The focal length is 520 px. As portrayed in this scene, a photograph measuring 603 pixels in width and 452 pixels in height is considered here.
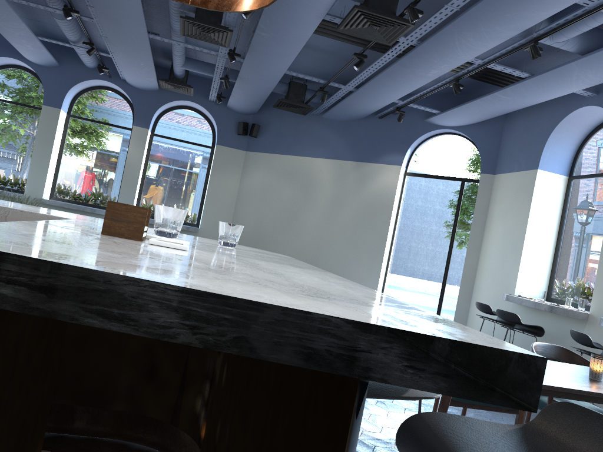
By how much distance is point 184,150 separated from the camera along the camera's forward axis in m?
10.6

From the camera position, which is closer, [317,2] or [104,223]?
[104,223]

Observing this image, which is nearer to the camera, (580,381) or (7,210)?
(7,210)

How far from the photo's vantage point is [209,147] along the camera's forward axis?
10702mm

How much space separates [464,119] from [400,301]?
7.09m

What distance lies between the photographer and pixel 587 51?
5136 millimetres

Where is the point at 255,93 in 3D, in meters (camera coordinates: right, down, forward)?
(-0.76, -2.18, 8.59)

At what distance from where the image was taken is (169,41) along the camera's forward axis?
7122mm

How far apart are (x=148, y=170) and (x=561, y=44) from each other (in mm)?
7790

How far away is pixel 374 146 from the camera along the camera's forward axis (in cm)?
891

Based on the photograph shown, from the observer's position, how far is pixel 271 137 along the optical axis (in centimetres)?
1010

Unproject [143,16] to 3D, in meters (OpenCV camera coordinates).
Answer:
(-1.90, -2.52, 6.28)

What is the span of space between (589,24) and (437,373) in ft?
15.8

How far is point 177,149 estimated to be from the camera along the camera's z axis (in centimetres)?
1058

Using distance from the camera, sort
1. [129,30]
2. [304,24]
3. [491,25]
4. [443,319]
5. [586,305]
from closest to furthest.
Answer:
[443,319] < [491,25] < [304,24] < [586,305] < [129,30]

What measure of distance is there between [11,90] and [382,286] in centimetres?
781

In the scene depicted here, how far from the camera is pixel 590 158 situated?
667cm

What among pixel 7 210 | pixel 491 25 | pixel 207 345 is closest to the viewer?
pixel 207 345

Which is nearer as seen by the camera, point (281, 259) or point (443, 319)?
point (443, 319)

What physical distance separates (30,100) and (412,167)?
23.9 feet

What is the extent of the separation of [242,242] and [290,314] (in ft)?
29.5

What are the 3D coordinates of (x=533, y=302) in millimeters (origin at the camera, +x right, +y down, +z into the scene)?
(2658, 882, 5991)

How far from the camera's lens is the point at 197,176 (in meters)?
10.7
